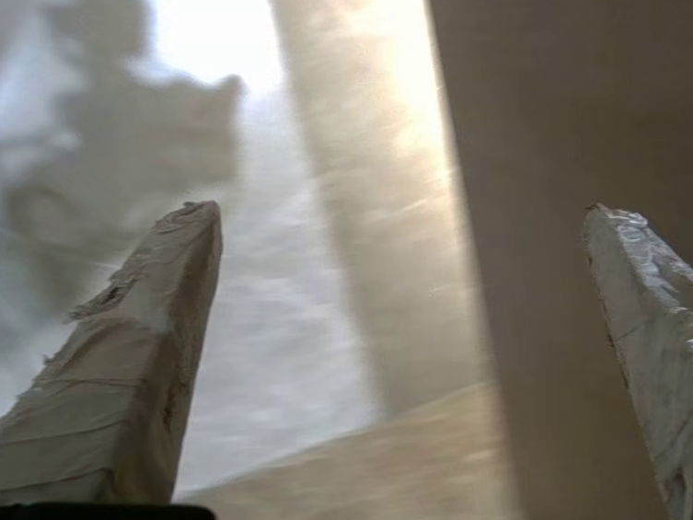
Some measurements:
I'm wondering how far point (3, 52) is from point (228, 73).
A) 9.9 cm
B) 16.3 cm
B)
What's the camera depth reading for point (3, 52)?
A) 151.2 cm
B) 42.8 cm
C) 80.4 cm
B)
If you stretched a string from point (271, 398) straight to point (350, 42), how long would it be?
A) 15.8 cm
B) 34.7 cm
C) 167.1 cm
D) 76.1 cm
B)
quick check: point (228, 73) or point (271, 398) closer to cam?
A) point (228, 73)
B) point (271, 398)
A)
So how far is point (196, 139) from point (467, 326)?
A) 161.2 cm
B) 34.3 cm
C) 74.4 cm
D) 15.8 cm
B)
How far away from the viewer does point (467, 326) sit?
A) 63.7 cm
B) 103.0 cm
A)
